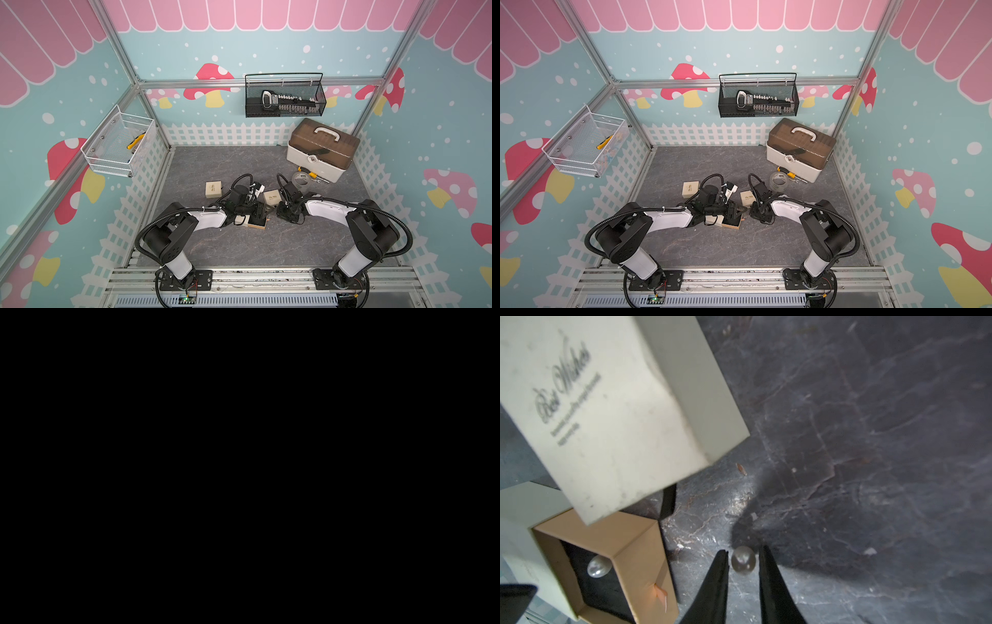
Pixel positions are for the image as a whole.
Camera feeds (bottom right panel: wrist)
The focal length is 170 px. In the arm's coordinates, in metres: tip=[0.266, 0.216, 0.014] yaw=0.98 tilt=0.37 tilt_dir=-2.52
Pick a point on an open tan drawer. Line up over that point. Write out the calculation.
Open tan drawer: pixel (638, 544)
Where the gripper would land: (743, 563)
Offset right in the image ≈ -0.061 m
Offset up in the image ≈ 0.003 m
Image right, in the arm's axes = (cos(yaw), sin(yaw)) = (cos(0.98), sin(0.98)) = (0.557, 0.830)
Image up, in the arm's axes = (-sin(yaw), cos(yaw)) = (-0.830, 0.557)
Move = offset right × image right + offset up × image up = -0.061 × (0.557, 0.830) + 0.003 × (-0.830, 0.557) = (-0.036, -0.049) m
Goal = tip + move = (0.266, 0.216) + (-0.036, -0.049) = (0.230, 0.167) m
Distance to move = √((-0.036)² + (-0.049)²) = 0.061 m
Lined up already (within 0.02 m)? 0.061 ≥ 0.02, so no
